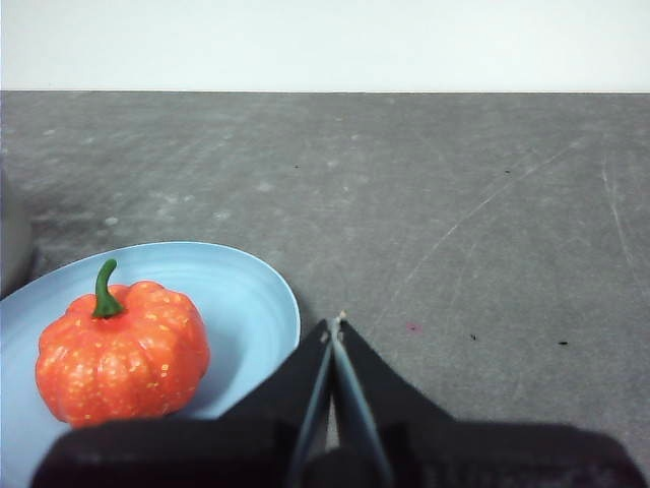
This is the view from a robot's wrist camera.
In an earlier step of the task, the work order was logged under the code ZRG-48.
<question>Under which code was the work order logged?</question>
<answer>ZRG-48</answer>
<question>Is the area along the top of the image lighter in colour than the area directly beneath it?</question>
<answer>Yes, it is lighter.</answer>
<question>What's the additional depth of the surface at <119, 67> compared with the plate at <245, 295> (cm)?</question>
<answer>Approx. 46.4 centimetres.</answer>
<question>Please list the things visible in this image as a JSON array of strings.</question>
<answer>["orange pumpkin with a green stem", "light blue plate", "dark gripper fingers", "grey surface", "grey object at the left edge"]</answer>
<question>Please compare the surface at <586, 39> and the surface at <428, 169> and say which is nearer to the camera.</question>
<answer>The surface at <428, 169>.</answer>
<question>What's the straight distance from the plate at <245, 295> over to the surface at <46, 82> (cm)?</question>
<answer>Approx. 74.4 centimetres.</answer>
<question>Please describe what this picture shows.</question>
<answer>A small orange pumpkin with a green stem rests on a light blue plate on a scratched grey surface, with the dark fingers of a gripper in the foreground.</answer>
